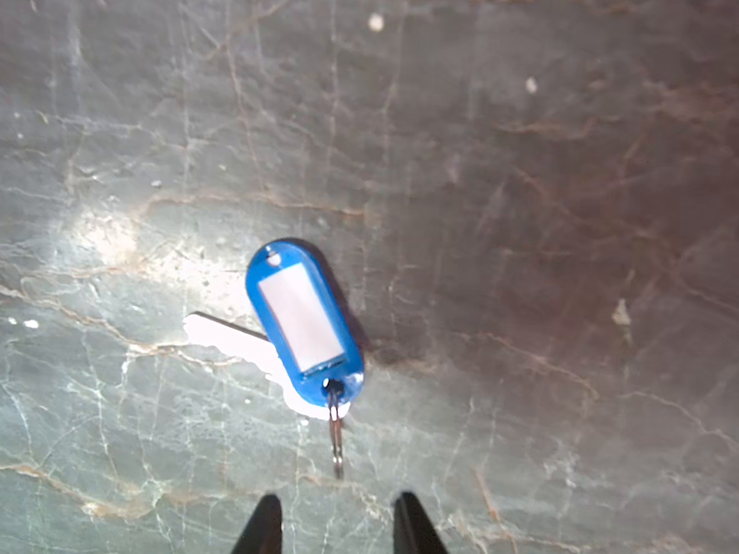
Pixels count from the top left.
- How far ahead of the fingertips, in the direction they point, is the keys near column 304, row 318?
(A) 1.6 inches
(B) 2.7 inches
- A
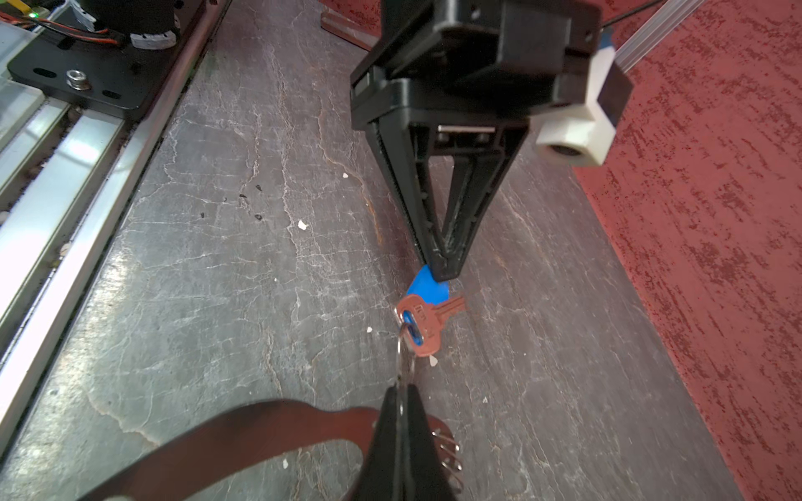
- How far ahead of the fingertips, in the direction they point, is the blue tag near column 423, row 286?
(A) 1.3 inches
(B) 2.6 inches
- B
